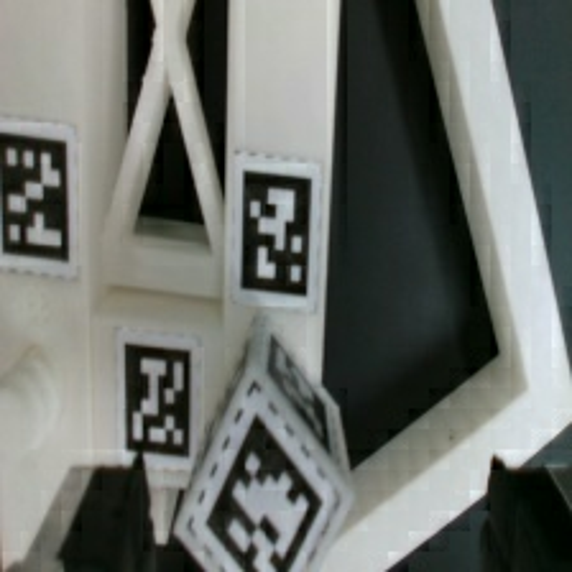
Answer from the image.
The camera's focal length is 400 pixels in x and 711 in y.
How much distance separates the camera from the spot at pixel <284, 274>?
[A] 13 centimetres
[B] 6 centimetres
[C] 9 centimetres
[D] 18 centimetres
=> A
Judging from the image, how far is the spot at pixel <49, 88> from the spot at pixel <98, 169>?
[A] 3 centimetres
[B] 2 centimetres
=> B
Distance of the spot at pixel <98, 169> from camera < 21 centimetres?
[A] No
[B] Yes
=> B
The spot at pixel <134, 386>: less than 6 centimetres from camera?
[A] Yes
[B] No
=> B
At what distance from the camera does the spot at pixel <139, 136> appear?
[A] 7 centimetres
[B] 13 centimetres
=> B
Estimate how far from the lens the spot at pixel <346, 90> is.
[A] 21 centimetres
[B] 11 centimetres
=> A
